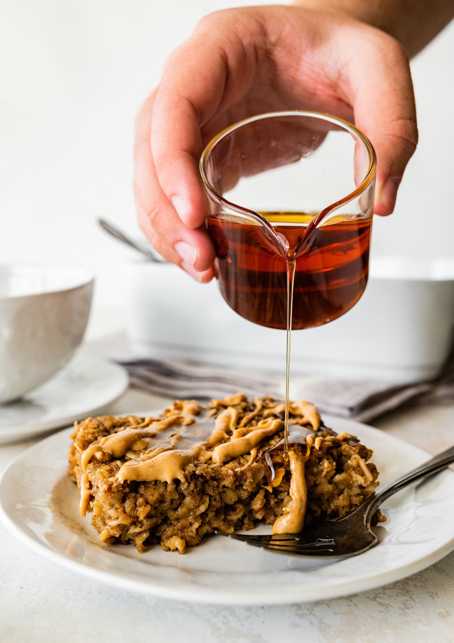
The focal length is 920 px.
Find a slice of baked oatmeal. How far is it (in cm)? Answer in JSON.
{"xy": [215, 471], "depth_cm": 30.2}
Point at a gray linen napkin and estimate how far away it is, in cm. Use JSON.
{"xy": [300, 386], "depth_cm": 44.3}
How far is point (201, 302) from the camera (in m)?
0.496
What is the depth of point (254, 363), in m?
0.499
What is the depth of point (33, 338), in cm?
40.1
